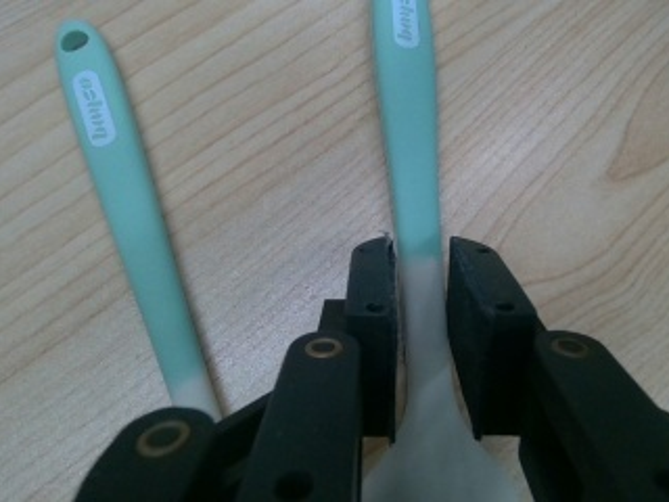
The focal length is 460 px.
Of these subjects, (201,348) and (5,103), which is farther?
(5,103)

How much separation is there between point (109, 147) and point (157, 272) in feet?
0.120

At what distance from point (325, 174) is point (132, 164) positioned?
1.95 inches

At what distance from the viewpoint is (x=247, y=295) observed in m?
0.116

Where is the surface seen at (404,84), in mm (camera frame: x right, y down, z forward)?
(18, -42, 114)

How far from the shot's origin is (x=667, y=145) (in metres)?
0.117

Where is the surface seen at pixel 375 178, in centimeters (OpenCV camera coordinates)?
(1.1, -1.9, 12.2)

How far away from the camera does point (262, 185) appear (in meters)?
0.124

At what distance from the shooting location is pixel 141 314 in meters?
0.117

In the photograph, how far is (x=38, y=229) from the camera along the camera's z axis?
12.6 centimetres

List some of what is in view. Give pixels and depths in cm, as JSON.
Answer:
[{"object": "mint-green silicone utensil", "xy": [410, 126], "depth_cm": 11.1}]

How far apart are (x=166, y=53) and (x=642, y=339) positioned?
15.2 cm

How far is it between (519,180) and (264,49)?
0.272ft

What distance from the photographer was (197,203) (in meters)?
0.124

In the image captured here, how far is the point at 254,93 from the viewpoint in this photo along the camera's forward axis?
0.132 meters

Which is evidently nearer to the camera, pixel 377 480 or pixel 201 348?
pixel 377 480

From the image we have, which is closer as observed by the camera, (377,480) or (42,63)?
(377,480)

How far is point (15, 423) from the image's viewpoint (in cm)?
11.2
